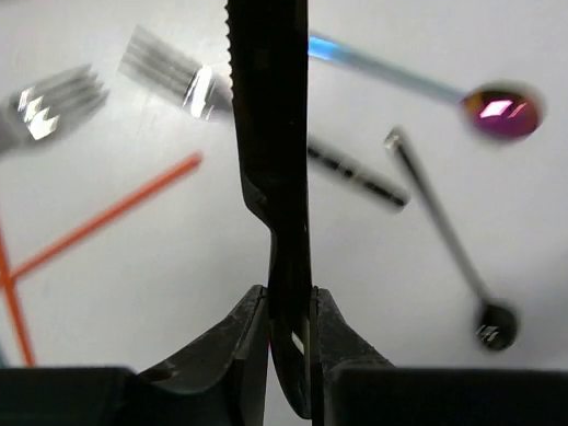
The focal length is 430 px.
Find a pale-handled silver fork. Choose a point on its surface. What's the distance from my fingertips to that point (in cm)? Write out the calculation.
Where the fingertips would meet: pixel (291, 298), depth ≈ 14.9 cm
Pale-handled silver fork: pixel (54, 105), depth ≈ 27.6 cm
Forward = object depth − fingertip depth = 27.6 − 14.9 = 12.7 cm
Right of the fingertips ≈ -15.9 cm
Down from the fingertips ≈ -11.0 cm
Total distance = √(forward² + right² + down²) = √(12.7² + (-15.9)² + (-11.0)²) = 23.1 cm
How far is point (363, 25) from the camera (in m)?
0.297
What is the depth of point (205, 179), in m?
0.300
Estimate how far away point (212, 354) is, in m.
0.087
